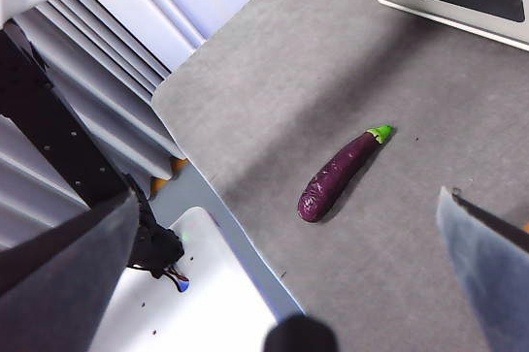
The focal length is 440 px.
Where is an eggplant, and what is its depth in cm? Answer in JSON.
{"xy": [340, 172], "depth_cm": 56.0}
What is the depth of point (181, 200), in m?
1.755
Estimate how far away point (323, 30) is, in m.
0.791
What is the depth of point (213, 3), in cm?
158.8
